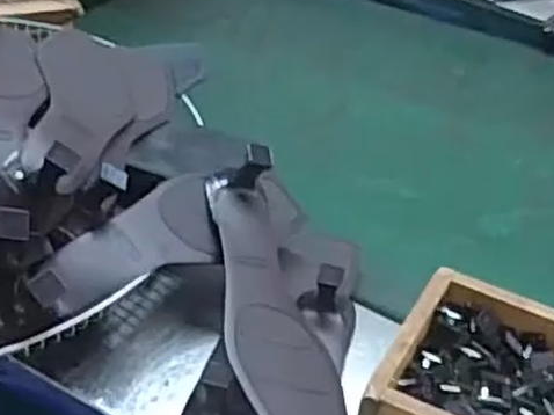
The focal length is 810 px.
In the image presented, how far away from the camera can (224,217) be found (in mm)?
627

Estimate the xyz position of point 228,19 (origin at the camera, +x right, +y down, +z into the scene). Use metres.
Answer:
(-0.066, -0.260, 1.162)

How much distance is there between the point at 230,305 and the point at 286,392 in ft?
0.240

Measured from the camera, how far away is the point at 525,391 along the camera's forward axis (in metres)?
0.569

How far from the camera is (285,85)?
3.150 ft

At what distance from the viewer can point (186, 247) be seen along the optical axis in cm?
61.1

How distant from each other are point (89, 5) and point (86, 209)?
685 millimetres

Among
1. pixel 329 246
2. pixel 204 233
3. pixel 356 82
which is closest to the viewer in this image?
pixel 204 233

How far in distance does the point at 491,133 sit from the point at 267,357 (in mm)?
466

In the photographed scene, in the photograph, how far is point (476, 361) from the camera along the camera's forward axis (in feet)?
1.923

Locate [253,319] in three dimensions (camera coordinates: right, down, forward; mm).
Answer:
(-17, 80, 577)

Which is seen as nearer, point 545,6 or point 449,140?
point 449,140

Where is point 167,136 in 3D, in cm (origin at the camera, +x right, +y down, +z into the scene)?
(-9.1, -5.9, 69.7)

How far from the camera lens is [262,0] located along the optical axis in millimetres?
1210

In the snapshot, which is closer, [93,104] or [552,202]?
[93,104]

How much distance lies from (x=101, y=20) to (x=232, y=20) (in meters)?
0.177

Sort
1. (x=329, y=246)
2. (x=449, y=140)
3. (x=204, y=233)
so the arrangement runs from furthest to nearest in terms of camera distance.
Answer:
(x=449, y=140) > (x=329, y=246) > (x=204, y=233)

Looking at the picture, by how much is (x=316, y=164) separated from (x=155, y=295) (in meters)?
0.258

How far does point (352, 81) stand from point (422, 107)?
0.307 feet

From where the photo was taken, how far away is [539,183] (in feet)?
2.753

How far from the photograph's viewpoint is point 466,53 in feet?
3.432

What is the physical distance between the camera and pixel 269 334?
1.896ft

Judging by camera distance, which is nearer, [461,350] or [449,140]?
[461,350]
